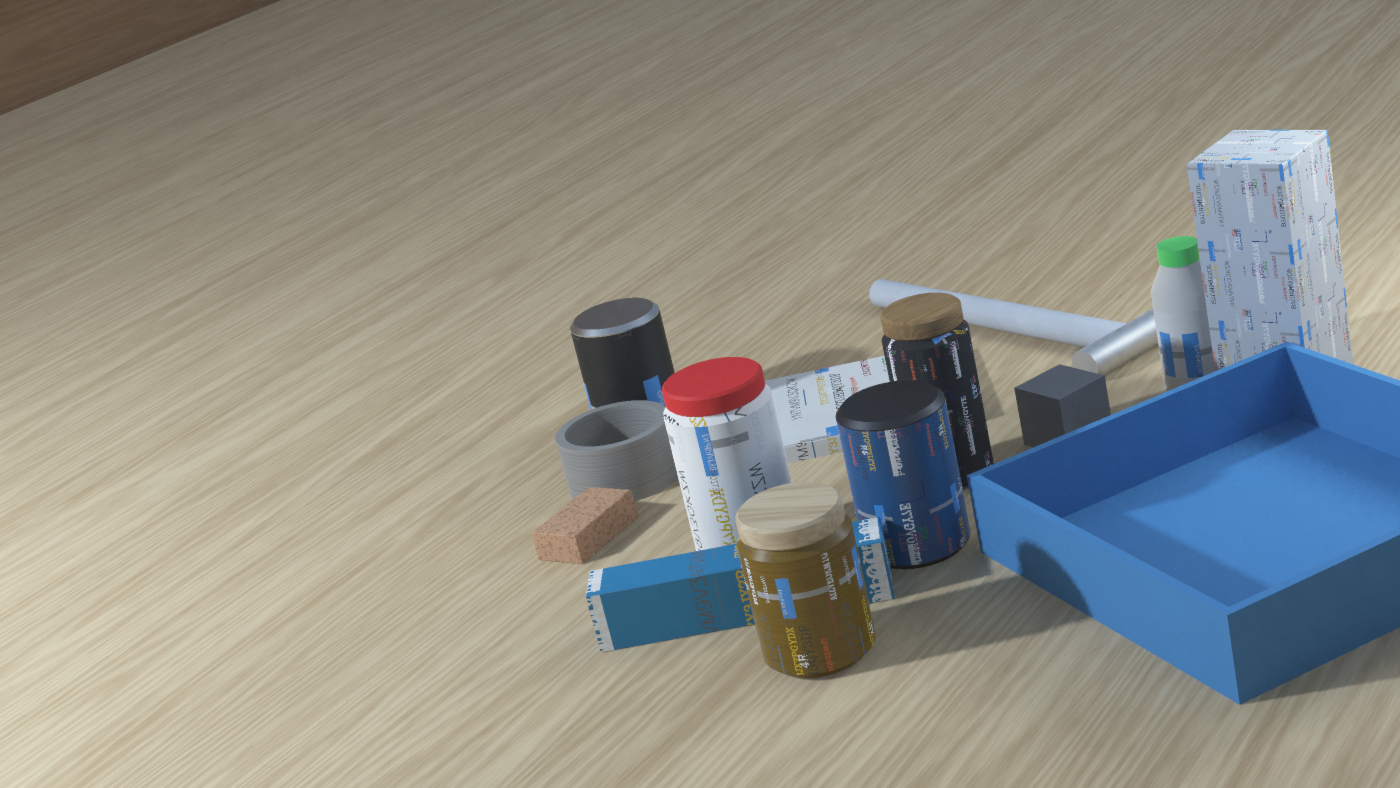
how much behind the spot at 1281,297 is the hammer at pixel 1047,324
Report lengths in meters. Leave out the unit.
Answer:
0.24
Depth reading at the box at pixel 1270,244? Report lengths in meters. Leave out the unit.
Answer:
1.45
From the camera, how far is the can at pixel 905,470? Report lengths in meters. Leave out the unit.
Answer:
1.37
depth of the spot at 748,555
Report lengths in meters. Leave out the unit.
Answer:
1.28
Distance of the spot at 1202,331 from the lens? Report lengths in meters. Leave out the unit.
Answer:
1.54
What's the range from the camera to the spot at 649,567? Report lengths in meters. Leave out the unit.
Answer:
1.40
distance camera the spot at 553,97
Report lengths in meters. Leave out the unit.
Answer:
2.95
